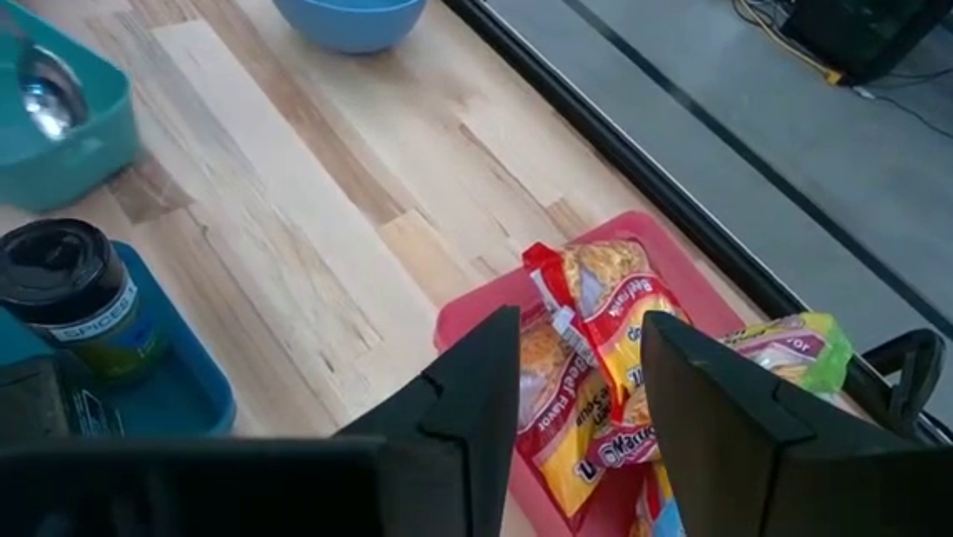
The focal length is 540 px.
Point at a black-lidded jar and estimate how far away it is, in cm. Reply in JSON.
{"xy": [69, 289], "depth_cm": 23.1}
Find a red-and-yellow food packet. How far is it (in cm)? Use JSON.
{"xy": [563, 401], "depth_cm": 32.0}
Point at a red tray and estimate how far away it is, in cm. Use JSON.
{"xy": [508, 292], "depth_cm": 34.2}
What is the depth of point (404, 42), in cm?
53.5
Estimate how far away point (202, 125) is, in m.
0.419
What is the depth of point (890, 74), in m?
2.647
